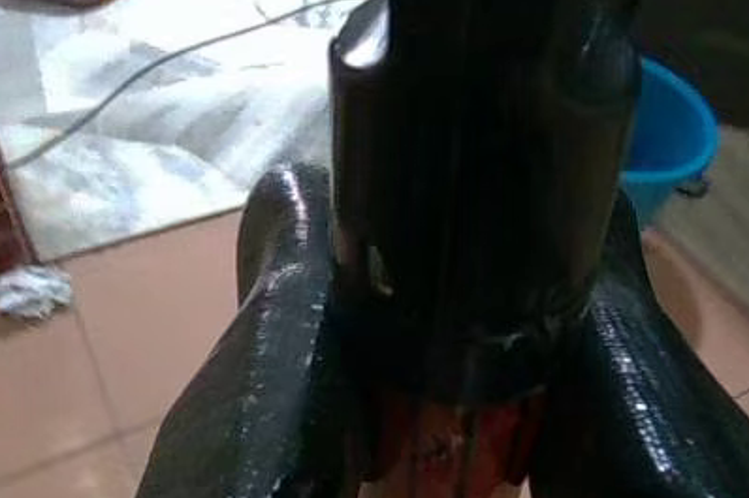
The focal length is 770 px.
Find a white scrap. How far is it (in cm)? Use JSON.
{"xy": [23, 294], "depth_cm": 96.6}
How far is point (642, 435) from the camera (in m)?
0.060
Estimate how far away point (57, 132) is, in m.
1.195
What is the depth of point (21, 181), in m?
1.115
